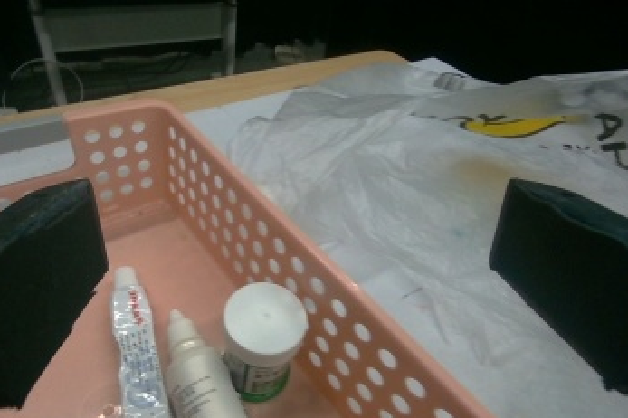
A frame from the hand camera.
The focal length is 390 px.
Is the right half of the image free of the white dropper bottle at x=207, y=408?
Yes.
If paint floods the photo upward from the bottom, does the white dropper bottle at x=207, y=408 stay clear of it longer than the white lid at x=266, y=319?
No.
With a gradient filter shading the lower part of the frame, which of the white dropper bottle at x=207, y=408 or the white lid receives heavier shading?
The white dropper bottle.
